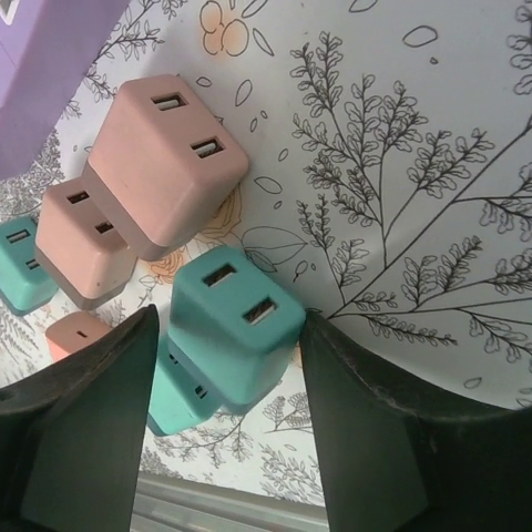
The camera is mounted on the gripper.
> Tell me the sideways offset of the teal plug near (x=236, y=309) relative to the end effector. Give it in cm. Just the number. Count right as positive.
+0.3
